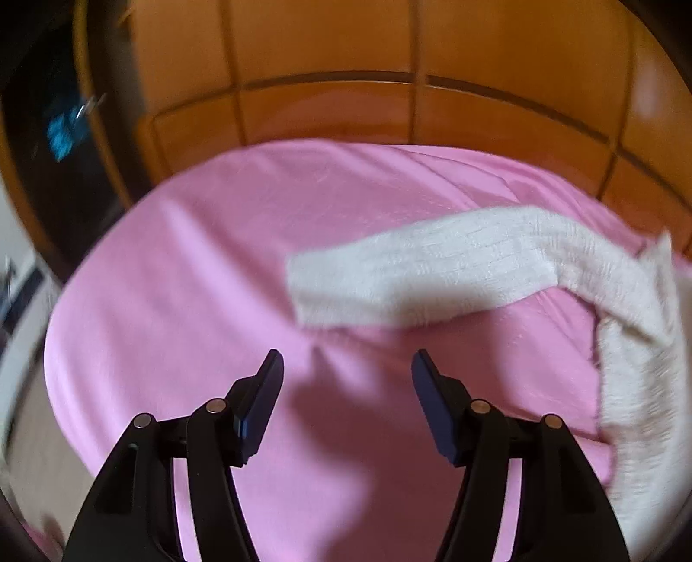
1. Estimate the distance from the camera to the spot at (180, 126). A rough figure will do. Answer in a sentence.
From the lens, the spot at (180, 126) is about 470 mm away.
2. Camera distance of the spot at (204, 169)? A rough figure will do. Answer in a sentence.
The distance from the camera to the spot at (204, 169) comes out to 396 mm.
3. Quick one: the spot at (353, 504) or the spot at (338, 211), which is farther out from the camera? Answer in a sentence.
Comparing how far the spot at (338, 211) and the spot at (353, 504) are from the camera, the farther is the spot at (338, 211).
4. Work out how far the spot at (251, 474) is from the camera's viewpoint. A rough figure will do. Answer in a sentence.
The range from the camera to the spot at (251, 474) is 136 mm.
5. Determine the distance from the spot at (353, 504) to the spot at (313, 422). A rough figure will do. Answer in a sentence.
The Euclidean distance from the spot at (353, 504) to the spot at (313, 422) measures 63 mm.
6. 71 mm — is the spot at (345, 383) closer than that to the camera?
No
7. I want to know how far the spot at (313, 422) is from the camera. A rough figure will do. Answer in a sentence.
The picture puts the spot at (313, 422) at a depth of 160 mm.
